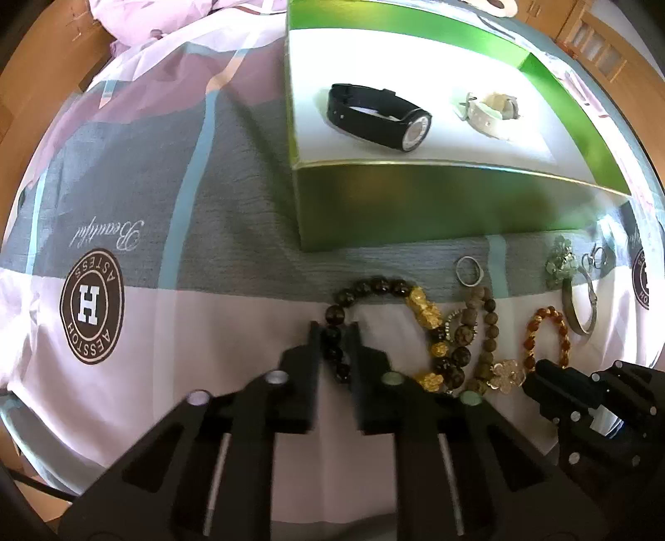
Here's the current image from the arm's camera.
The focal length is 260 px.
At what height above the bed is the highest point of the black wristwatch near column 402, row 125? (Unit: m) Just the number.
0.033
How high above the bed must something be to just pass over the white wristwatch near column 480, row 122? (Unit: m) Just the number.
0.033
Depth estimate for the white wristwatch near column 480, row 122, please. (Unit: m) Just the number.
0.164
